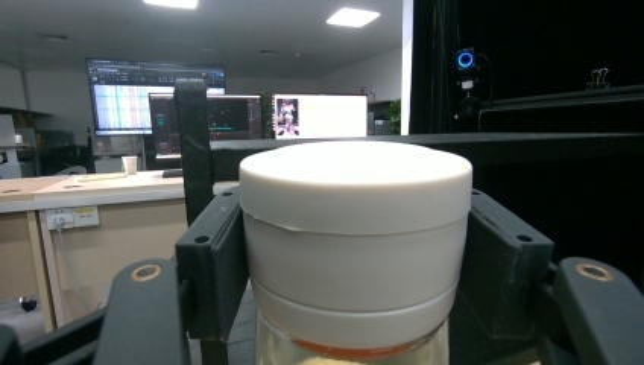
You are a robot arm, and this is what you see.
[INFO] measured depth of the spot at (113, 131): 3.52 m
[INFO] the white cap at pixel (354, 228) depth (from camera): 0.06 m
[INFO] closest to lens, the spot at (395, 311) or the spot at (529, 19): the spot at (395, 311)
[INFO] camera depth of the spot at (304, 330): 0.07 m
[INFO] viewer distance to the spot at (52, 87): 4.79 m
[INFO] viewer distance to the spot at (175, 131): 1.58 m
